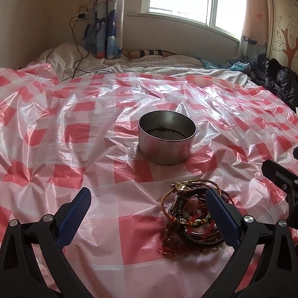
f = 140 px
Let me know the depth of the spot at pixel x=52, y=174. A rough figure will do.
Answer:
7 in
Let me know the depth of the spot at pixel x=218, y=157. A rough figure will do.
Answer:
9 in
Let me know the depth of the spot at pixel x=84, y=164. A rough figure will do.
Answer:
9 in
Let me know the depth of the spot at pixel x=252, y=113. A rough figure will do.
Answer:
16 in
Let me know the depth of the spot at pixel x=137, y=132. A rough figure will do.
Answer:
11 in
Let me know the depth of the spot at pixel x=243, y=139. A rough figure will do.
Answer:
12 in
